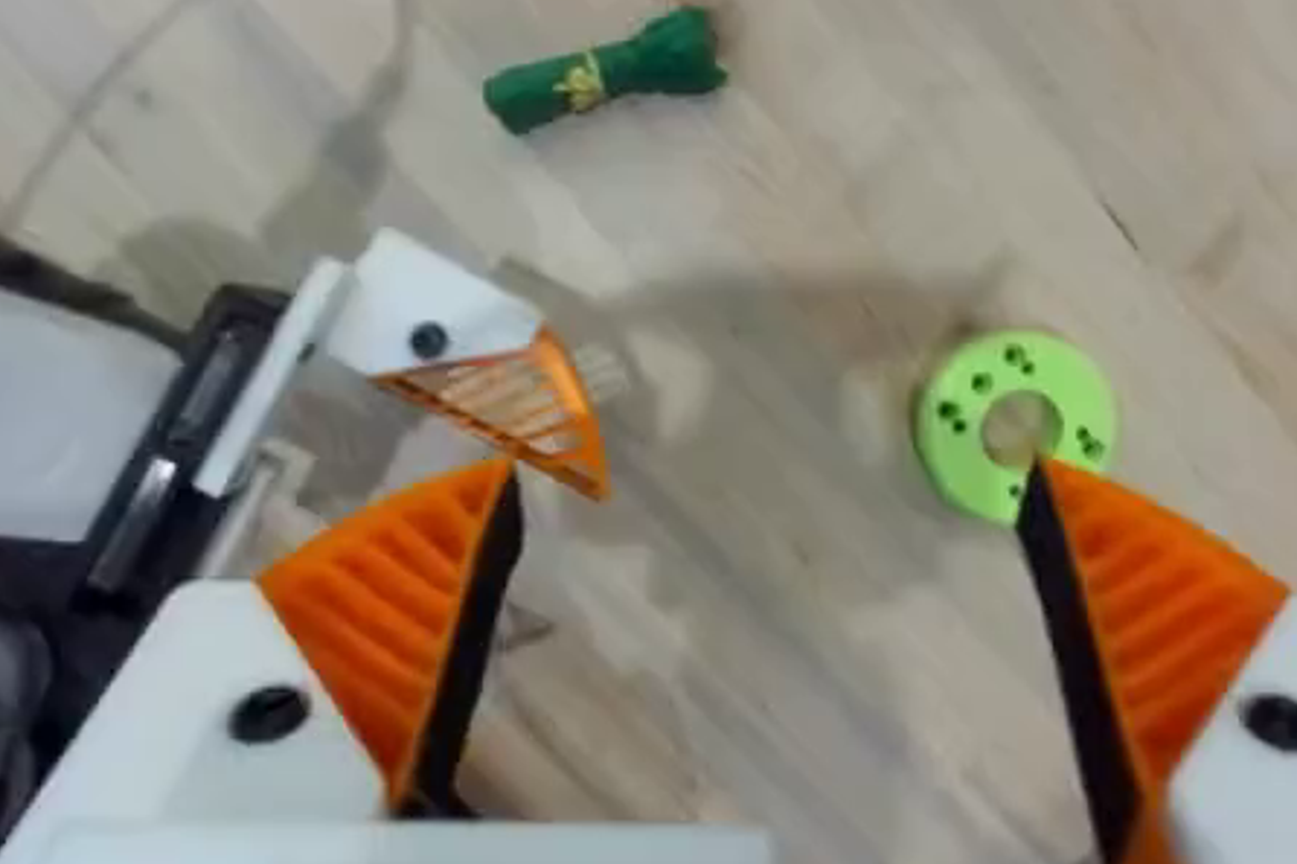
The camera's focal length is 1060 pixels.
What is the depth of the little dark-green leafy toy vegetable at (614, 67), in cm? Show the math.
True size: about 9.9 cm
Endpoints: (482, 97), (715, 45)
Apparent size = sqrt((715 - 482)^2 + (97 - 45)^2) = 239 px
Depth = focal length * true size / apparent size = 1060 * 9.9 / 239 = 43.9 cm
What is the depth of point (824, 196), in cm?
47.7
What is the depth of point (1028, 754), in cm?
52.0
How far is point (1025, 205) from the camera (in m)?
0.484
